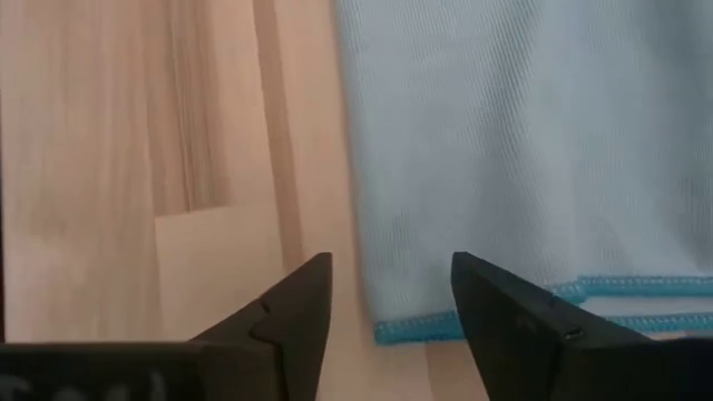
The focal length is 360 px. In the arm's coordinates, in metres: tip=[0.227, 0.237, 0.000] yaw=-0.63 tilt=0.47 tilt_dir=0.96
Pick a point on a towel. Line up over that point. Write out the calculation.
Towel: at (530, 101)
Where the gripper would land: (388, 260)
Offset right in the picture ≈ 0.053 m
Offset up in the picture ≈ 0.058 m
Picture right, in the arm's axes = (cos(yaw), sin(yaw)) = (cos(-0.63), sin(-0.63)) = (0.808, -0.589)
Picture up, in the arm's axes = (-sin(yaw), cos(yaw)) = (0.589, 0.808)
Move = offset right × picture right + offset up × picture up = 0.053 × (0.808, -0.589) + 0.058 × (0.589, 0.808) = (0.077, 0.016) m
Target = tip + move = (0.227, 0.237) + (0.077, 0.016) = (0.304, 0.253) m
Length of the move = √(0.077² + 0.016²) = 0.079 m
Lined up already (within 0.02 m)? 0.079 ≥ 0.02, so no
